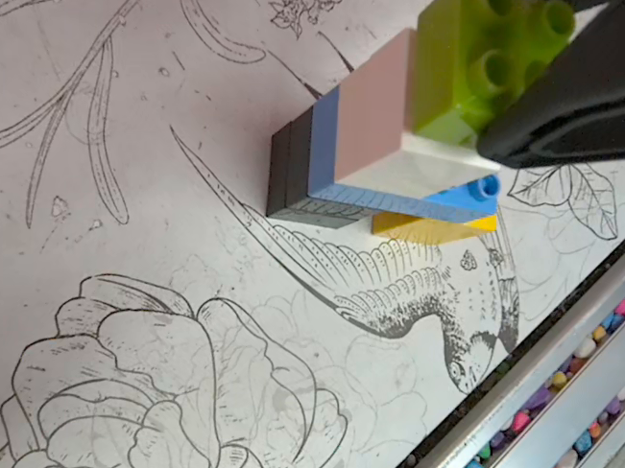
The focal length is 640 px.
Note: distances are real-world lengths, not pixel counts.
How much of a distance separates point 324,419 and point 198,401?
52 mm

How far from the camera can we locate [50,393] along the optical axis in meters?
0.21

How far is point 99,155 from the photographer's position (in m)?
0.23

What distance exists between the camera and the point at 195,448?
0.23 m

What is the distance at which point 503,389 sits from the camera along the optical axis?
289 millimetres

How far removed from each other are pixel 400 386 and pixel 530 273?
0.08m

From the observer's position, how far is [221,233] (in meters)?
0.25

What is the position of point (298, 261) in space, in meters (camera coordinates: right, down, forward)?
(-0.007, 0.011, 0.258)

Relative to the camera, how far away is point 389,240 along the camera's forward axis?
0.28 metres

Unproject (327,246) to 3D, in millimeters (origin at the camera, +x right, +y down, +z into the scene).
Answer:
(4, 5, 264)

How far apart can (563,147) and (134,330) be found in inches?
5.89

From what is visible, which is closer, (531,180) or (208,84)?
(208,84)

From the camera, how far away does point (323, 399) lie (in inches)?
9.99

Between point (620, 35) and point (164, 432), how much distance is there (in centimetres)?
18.0

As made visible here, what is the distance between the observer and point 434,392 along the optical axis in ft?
0.90

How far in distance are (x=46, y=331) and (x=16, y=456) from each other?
4.0 centimetres

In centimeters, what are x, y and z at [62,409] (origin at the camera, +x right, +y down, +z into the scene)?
(-8.6, 5.6, 21.2)

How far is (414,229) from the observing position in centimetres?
25.1

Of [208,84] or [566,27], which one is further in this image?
[208,84]

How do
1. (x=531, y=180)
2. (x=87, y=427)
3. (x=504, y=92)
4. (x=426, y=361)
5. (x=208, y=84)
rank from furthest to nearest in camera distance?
(x=531, y=180)
(x=426, y=361)
(x=208, y=84)
(x=87, y=427)
(x=504, y=92)

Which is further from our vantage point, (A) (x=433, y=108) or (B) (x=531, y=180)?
(B) (x=531, y=180)

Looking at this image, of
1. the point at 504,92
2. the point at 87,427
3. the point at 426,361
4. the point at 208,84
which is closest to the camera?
the point at 504,92

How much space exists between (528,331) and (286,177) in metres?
0.14
